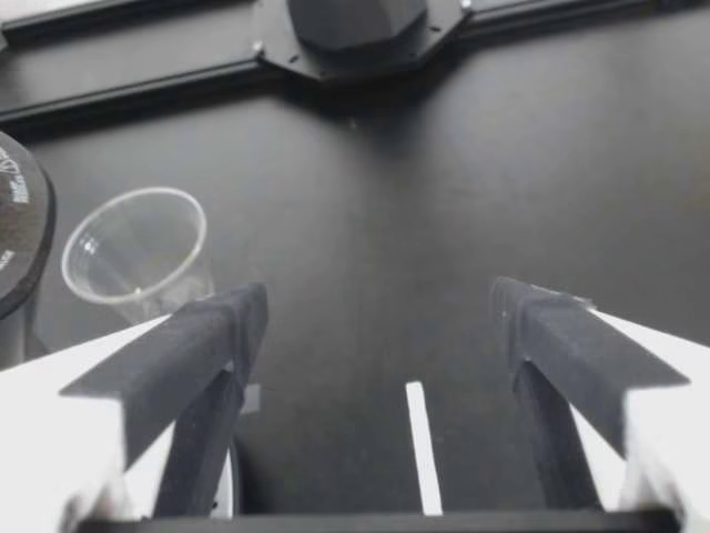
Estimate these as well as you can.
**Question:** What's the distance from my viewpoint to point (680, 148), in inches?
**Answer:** I'd say 19.6 inches.

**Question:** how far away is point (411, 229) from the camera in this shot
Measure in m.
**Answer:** Somewhere near 0.491 metres.

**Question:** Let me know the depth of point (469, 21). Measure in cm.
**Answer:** Estimated at 61.0 centimetres.

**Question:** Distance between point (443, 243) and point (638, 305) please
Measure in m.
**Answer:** Around 0.130 metres.

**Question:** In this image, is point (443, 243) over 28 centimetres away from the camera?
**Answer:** yep

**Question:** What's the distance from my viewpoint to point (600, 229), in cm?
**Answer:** I'd say 46.5 centimetres.

